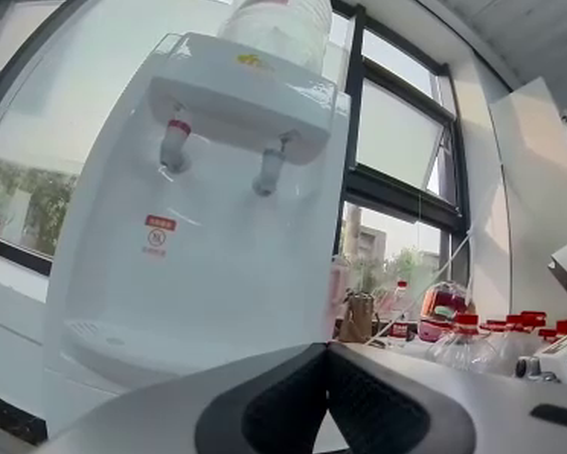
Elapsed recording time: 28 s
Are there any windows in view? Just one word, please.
Yes
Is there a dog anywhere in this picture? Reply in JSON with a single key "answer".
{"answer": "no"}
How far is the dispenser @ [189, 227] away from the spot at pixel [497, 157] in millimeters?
Approximately 1614 millimetres.
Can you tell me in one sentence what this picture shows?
A gripper is in front of a white water dispenser by some windows, with a group of clear bottles with red caps off to the right.
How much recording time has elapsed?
The elapsed recording time is 28 seconds.
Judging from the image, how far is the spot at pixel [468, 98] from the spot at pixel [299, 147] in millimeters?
Roughly 1867 millimetres.
